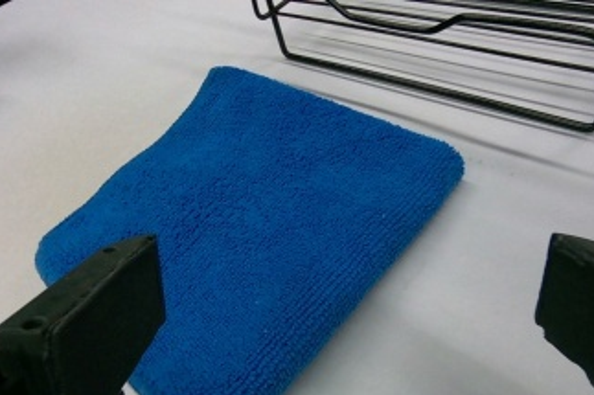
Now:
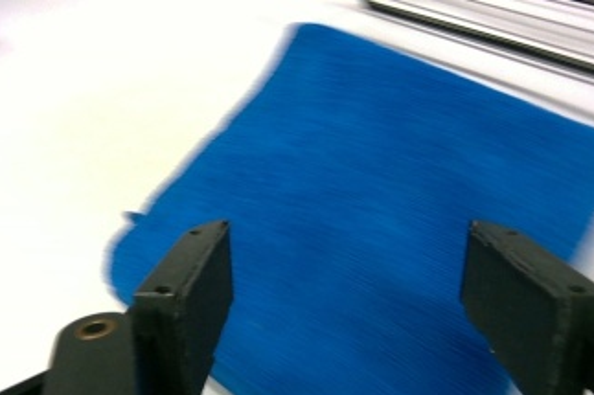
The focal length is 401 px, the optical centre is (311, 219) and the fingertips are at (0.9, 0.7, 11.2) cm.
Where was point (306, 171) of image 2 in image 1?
[199, 181]
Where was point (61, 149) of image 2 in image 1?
[24, 175]
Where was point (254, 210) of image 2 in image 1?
[151, 209]
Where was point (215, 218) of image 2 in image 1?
[122, 217]
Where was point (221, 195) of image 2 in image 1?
[131, 199]
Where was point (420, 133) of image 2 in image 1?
[297, 150]
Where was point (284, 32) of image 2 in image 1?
[208, 74]
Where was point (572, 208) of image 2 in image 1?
[409, 208]
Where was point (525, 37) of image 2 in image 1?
[406, 73]
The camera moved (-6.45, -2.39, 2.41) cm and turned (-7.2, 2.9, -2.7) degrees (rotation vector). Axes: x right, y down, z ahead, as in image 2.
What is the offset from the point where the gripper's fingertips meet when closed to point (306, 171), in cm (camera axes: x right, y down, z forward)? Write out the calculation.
Same point in image 1: (199, 181)
Lens distortion: small
Corrected for the turn = (199, 181) rotated by (7.2, -2.9, 2.7) degrees = (177, 122)
Disparity in x = 177 − 306 = -129 px
Pixels from centre = 177 − 311 = -134 px
Depth = (focal length × move right − pixels from centre × move ahead) / disparity = (401 × (-6.45) − (-134) × 2.41) / (-129) = (-2586.45 − (-322.94)) / (-129) = -2263.51 / (-129) = 17.5 cm
Right of the camera = (x − centre x) × depth / focal length = (306 − 311) × 17.5 / 401 = -0.2 cm
Down from the camera = (y − centre y) × depth / focal length = (171 − 219) × 17.5 / 401 = -2.1 cm
From the fingertips = (right, down, depth) − fingertips = (-0.2, -2.1, 17.5) − (0.9, 0.7, 11.2) = (-1.1, -2.8, 6.3) cm
Between the fingers? no
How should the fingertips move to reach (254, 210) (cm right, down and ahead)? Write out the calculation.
Same point in image 1: (151, 209)
Lens distortion: small
Corrected for the turn = (151, 209) rotated by (7.2, -2.9, 2.7) degrees = (127, 149)
Disparity in x = 127 − 254 = -127 px
Pixels from centre = 127 − 311 = -184 px
Depth = (focal length × move right − pixels from centre × move ahead) / disparity = (401 × (-6.45) − (-184) × 2.41) / (-127) = (-2586.45 − (-443.44)) / (-127) = -2143.01 / (-127) = 16.9 cm
Right of the camera = (x − centre x) × depth / focal length = (254 − 311) × 16.9 / 401 = -2.4 cm
Down from the camera = (y − centre y) × depth / focal length = (210 − 219) × 16.9 / 401 = -0.4 cm
From the fingertips = (right, down, depth) − fingertips = (-2.4, -0.4, 16.9) − (0.9, 0.7, 11.2) = (-3.3, -1.1, 5.7) cm
Between the fingers? no
